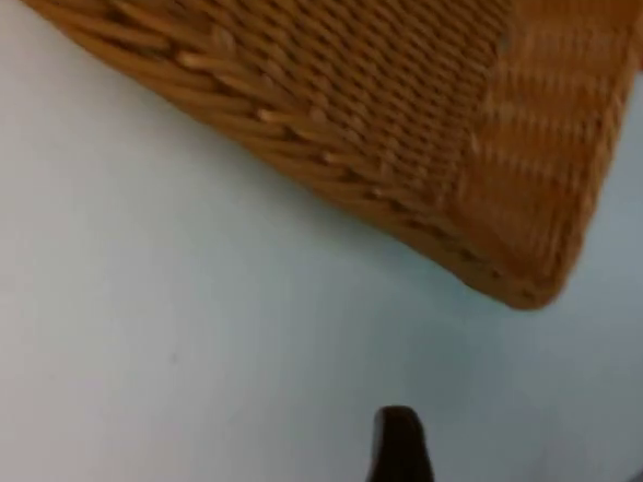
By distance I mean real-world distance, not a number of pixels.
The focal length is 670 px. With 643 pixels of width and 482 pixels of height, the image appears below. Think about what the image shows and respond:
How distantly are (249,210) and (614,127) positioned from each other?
0.182 metres

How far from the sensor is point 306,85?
25.9 centimetres

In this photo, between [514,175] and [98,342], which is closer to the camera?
[98,342]

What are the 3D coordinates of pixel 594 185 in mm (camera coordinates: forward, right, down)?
(318, 128, -26)

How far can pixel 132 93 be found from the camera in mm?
218

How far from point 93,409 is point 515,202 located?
0.217m

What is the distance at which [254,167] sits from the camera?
25.9 centimetres

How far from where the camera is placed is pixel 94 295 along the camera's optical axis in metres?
0.218

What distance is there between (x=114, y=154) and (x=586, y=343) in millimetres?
438

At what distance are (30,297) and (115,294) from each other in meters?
0.028

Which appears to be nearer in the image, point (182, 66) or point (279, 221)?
point (182, 66)

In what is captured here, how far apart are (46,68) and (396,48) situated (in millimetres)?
151

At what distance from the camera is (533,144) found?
0.334 m

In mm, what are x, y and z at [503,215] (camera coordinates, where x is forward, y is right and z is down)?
(334, 90, -12)

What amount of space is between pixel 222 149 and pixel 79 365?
0.090m

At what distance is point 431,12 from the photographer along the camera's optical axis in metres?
0.307

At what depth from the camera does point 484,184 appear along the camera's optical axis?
13.46 inches

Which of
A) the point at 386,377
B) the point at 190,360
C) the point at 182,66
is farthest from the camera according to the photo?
the point at 386,377

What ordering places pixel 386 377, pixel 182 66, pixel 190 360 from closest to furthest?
1. pixel 182 66
2. pixel 190 360
3. pixel 386 377

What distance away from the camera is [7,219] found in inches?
7.66

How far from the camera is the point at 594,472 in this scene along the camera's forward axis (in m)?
0.593

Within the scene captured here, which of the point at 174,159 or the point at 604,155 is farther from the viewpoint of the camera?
the point at 604,155

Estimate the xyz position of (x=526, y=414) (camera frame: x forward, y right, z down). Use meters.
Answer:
(0.473, 0.144, 0.123)
